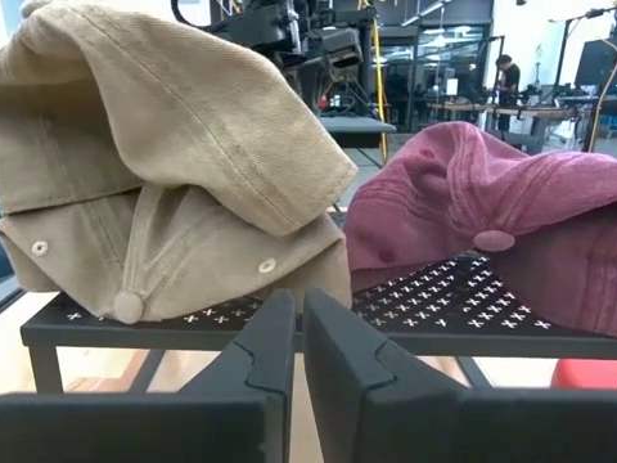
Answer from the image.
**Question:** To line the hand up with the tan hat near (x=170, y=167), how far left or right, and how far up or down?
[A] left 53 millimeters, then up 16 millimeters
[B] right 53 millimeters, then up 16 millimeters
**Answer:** [A]

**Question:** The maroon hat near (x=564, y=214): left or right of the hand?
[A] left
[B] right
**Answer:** [B]

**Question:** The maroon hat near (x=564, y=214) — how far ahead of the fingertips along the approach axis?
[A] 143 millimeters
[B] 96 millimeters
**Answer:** [B]

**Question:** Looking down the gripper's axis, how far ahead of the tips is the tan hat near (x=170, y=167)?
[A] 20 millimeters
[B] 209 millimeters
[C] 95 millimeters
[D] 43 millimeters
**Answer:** [C]

